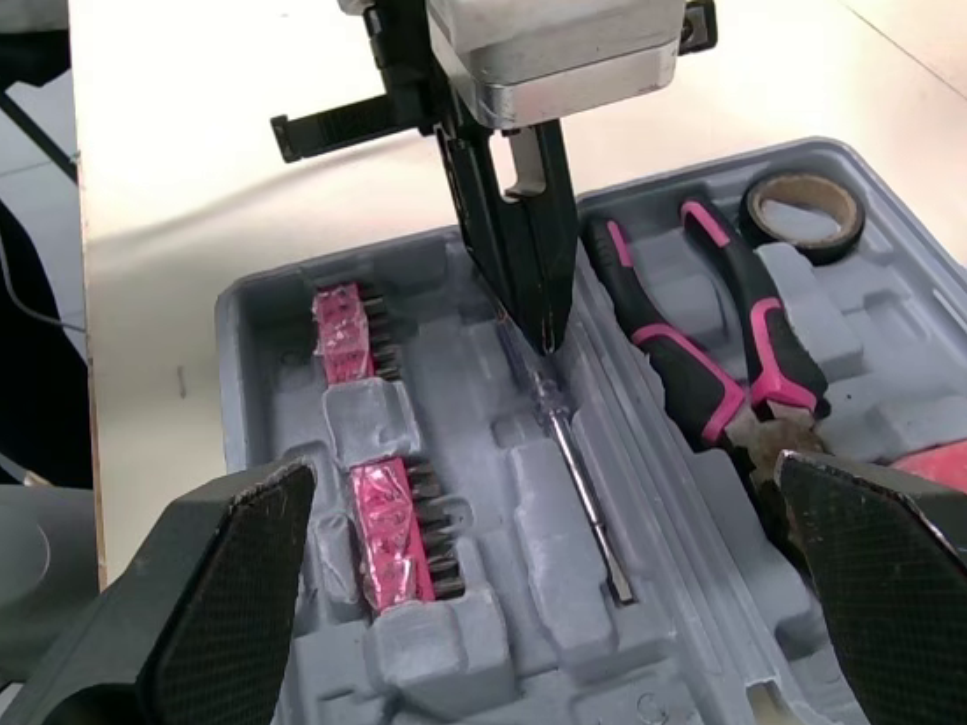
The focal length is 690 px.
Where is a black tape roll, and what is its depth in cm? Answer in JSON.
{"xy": [799, 188], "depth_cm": 26.5}
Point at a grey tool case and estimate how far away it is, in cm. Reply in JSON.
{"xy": [527, 710], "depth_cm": 17.3}
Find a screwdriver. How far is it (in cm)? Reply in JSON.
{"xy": [534, 376], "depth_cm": 22.8}
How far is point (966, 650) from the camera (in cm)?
6.4
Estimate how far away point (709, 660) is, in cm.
16.9
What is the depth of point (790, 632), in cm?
17.6
